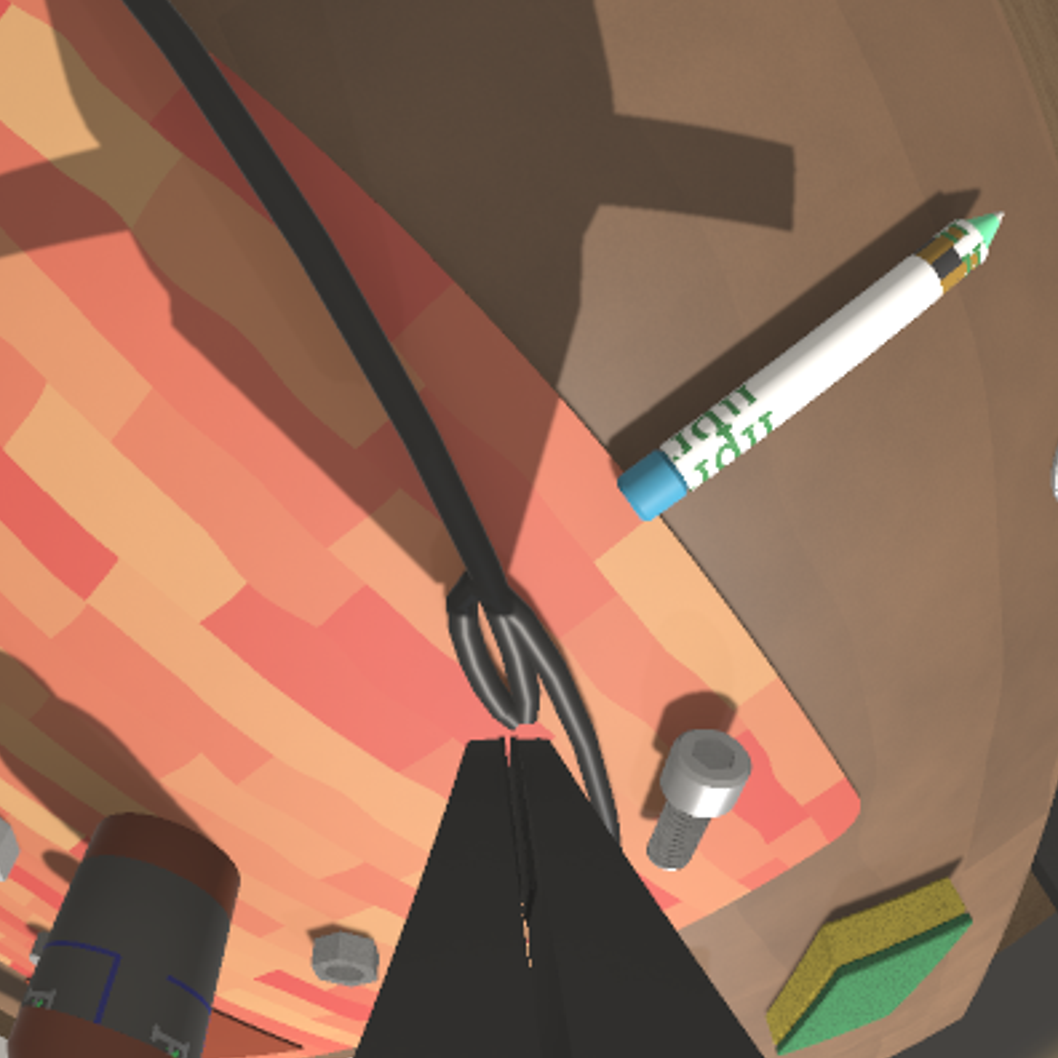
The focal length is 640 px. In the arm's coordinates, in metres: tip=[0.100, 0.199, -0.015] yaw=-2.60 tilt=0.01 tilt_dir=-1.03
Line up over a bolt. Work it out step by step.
Bolt: pixel (695, 792)
Spot straight below the gripper: (493, 646)
Gap right in the image ≈ 0.042 m
Gap up in the image ≈ -0.027 m
Image right, in the arm's axes = (cos(yaw), sin(yaw)) = (cos(-2.60), sin(-2.60)) = (-0.857, -0.516)
Image up, in the arm's axes = (-sin(yaw), cos(yaw)) = (0.516, -0.857)
Move = gap right × image right + gap up × image up = 0.042 × (-0.857, -0.516) + (-0.027) × (0.516, -0.857) = (-0.050, 0.001) m
New position = tip + move = (0.100, 0.199) + (-0.050, 0.001) = (0.050, 0.200) m
Length of the move = √((-0.050)² + 0.001²) = 0.050 m
Already lined up (within 0.02 m)? 0.050 ≥ 0.02, so no
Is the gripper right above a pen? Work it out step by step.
Pen: pixel (805, 367)
Spot straight below the gripper: (493, 646)
Gap right in the image ≈ 0.048 m
Gap up in the image ≈ 0.057 m
Image right, in the arm's axes = (cos(yaw), sin(yaw)) = (cos(-2.60), sin(-2.60)) = (-0.857, -0.516)
Image up, in the arm's axes = (-sin(yaw), cos(yaw)) = (0.516, -0.857)
Move = gap right × image right + gap up × image up = 0.048 × (-0.857, -0.516) + 0.057 × (0.516, -0.857) = (-0.012, -0.074) m
New position = tip + move = (0.100, 0.199) + (-0.012, -0.074) = (0.088, 0.125) m
Length of the move = √((-0.012)² + (-0.074)²) = 0.075 m
Lined up (within 0.02 m)? 0.075 ≥ 0.02, so no
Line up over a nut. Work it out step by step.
Nut: pixel (345, 952)
Spot straight below the gripper: (493, 646)
Gap right in the image ≈ -0.038 m
Gap up in the image ≈ -0.112 m
Image right, in the arm's axes = (cos(yaw), sin(yaw)) = (cos(-2.60), sin(-2.60)) = (-0.857, -0.516)
Image up, in the arm's axes = (-sin(yaw), cos(yaw)) = (0.516, -0.857)
Move = gap right × image right + gap up × image up = -0.038 × (-0.857, -0.516) + (-0.112) × (0.516, -0.857) = (-0.025, 0.116) m
New position = tip + move = (0.100, 0.199) + (-0.025, 0.116) = (0.075, 0.315) m
Length of the move = √((-0.025)² + 0.116²) = 0.119 m
Already lined up (within 0.02 m)? 0.119 ≥ 0.02, so no
